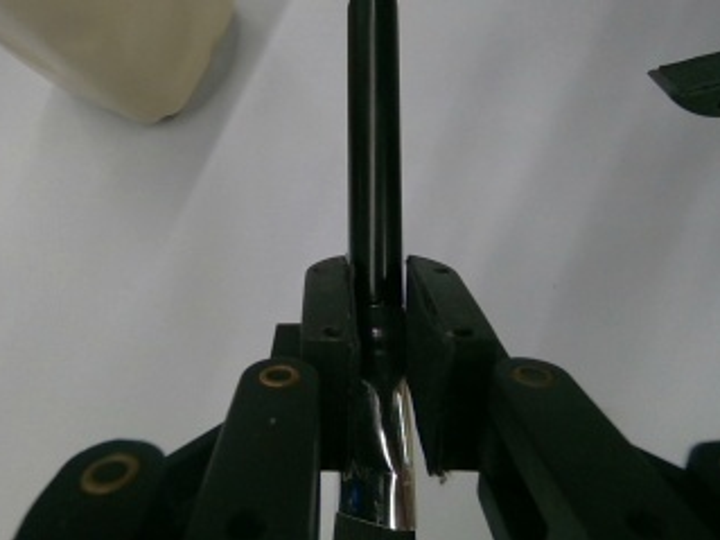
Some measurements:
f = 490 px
**What distance is point column 285, row 145 from the camera at, in cm?**
22.6 cm

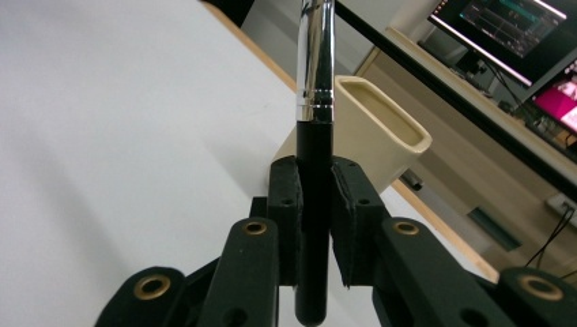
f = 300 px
**What distance is point column 85, row 251 from the camera at, in cm?**
14.5 cm

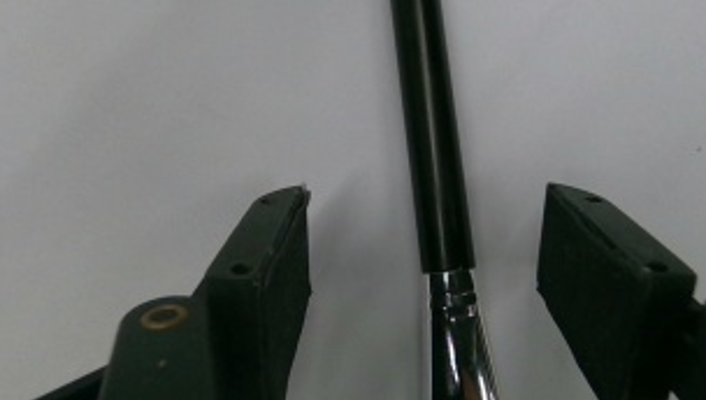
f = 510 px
**What distance is point column 602, row 377 from the camera at, in cm?**
7.7 cm

